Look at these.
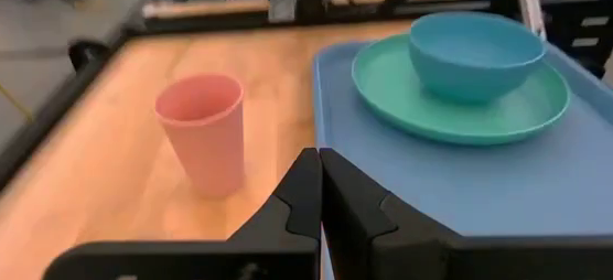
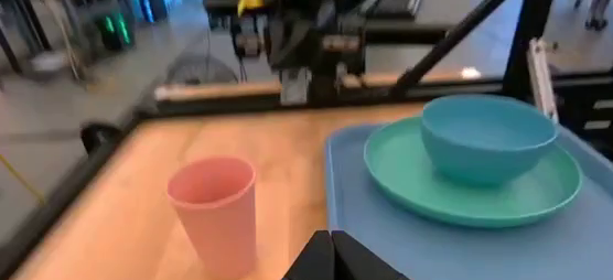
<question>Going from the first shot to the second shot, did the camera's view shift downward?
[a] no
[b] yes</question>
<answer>[a]</answer>
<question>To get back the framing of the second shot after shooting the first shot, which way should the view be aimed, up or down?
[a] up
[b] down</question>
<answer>[a]</answer>
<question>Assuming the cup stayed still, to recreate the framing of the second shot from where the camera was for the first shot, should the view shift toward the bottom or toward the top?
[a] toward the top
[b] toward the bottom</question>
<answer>[a]</answer>
